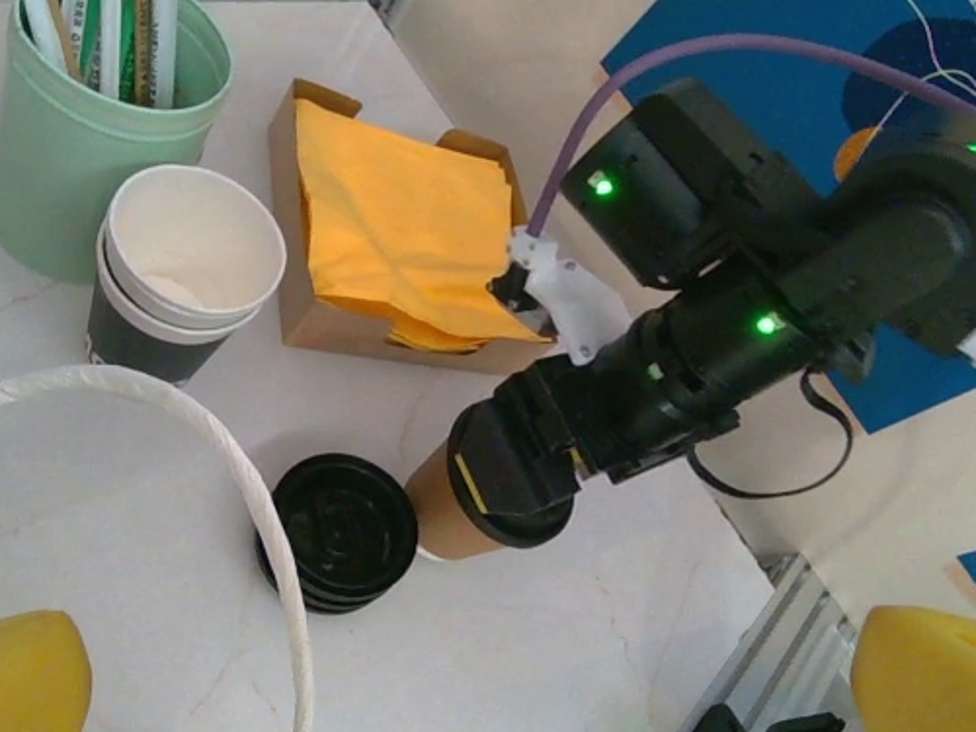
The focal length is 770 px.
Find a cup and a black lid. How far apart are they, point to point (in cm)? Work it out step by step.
Cup: pixel (71, 141), depth ≈ 37.6 cm
Black lid: pixel (348, 520), depth ≈ 46.2 cm
Offset in the image plane ≈ 23.9 cm
Depth offset = 46.2 - 37.6 = 8.6 cm
Total distance = √(offset in the image plane² + depth offset²) = √(23.9² + 8.6²) = 25.4 cm
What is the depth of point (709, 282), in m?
0.316
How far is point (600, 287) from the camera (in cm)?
40.7
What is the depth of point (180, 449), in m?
0.459
